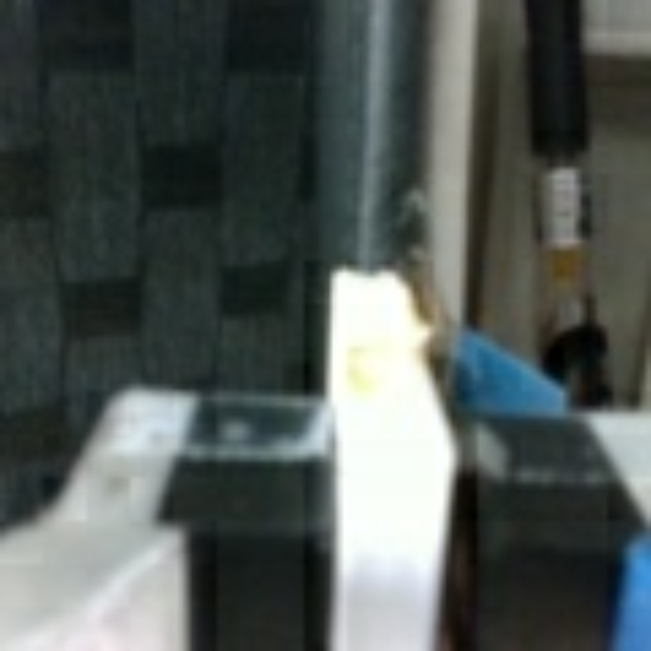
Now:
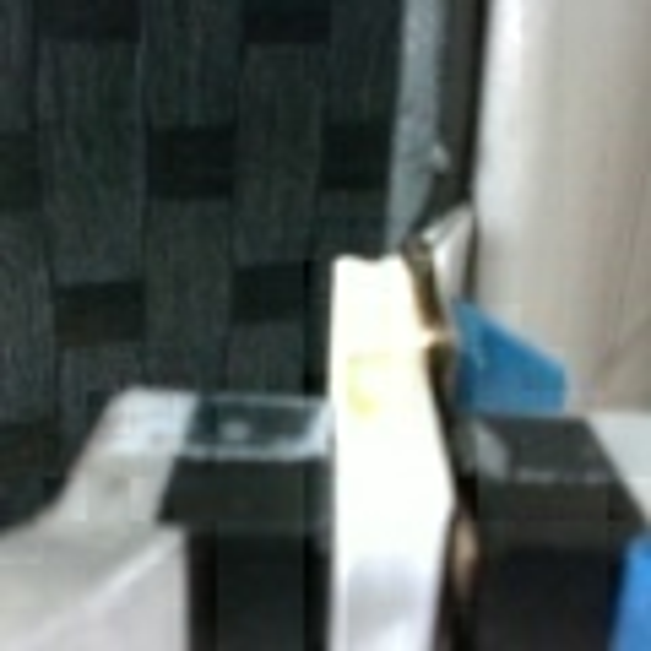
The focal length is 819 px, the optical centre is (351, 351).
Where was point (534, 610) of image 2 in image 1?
on the gripper
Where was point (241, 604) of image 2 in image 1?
on the gripper
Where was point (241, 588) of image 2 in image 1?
on the gripper
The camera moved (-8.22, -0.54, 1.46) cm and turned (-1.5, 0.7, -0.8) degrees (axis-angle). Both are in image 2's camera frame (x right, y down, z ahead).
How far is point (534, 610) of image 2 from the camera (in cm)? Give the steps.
In image 1: it moves with the camera, so can't triangulate
Depth ~ 6.0 cm
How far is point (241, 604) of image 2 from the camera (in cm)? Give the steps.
In image 1: it moves with the camera, so can't triangulate
Depth ~ 6.2 cm
